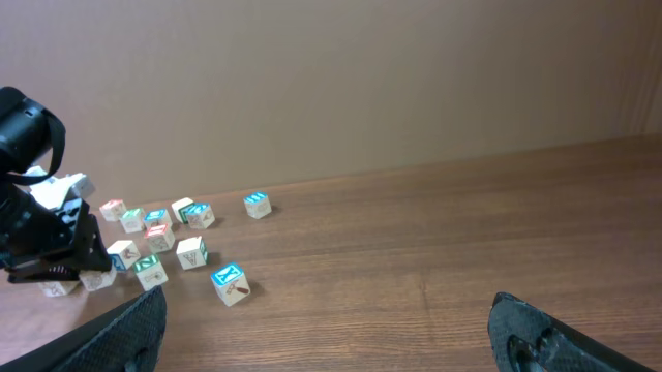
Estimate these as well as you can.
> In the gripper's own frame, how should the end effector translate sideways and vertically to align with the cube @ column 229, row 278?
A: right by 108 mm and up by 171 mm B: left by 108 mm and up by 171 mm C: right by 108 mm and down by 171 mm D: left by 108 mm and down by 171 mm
D
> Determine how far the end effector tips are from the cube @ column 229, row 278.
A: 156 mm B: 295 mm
B
